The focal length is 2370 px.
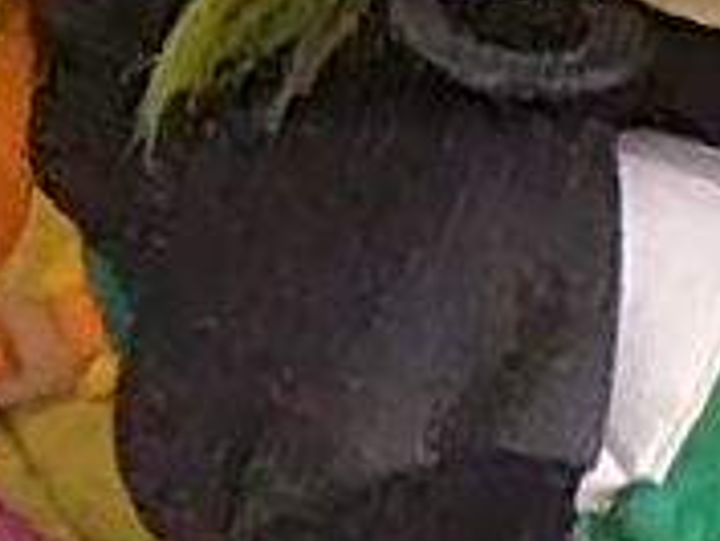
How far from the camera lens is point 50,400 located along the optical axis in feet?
2.210

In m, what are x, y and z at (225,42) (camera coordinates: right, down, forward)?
(-0.033, -0.056, 0.583)

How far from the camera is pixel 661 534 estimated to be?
57.1 cm

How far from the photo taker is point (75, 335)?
673mm

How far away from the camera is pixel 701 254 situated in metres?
0.584

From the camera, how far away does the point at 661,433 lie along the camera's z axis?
22.54 inches

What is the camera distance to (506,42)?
57.7 centimetres

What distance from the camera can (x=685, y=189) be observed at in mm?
586

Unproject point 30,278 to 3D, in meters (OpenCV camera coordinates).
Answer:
(-0.093, 0.002, 0.680)

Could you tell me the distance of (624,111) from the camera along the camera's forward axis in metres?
0.585

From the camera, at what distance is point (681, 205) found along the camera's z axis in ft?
1.922
